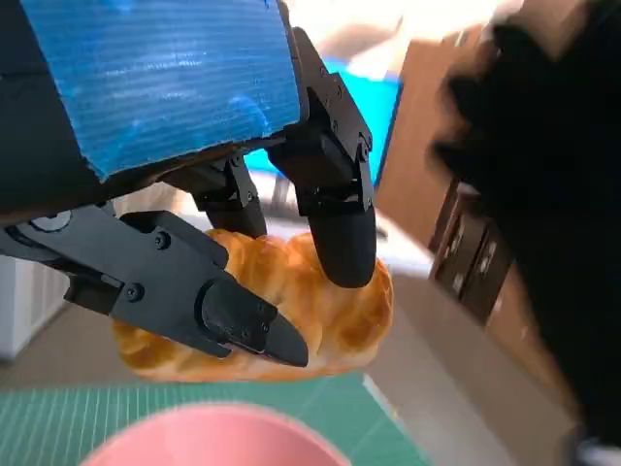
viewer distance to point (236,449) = 0.301m
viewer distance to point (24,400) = 0.389m
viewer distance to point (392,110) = 1.315m
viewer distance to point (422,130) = 3.129m
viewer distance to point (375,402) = 0.522m
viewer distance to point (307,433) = 0.306m
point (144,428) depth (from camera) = 0.267m
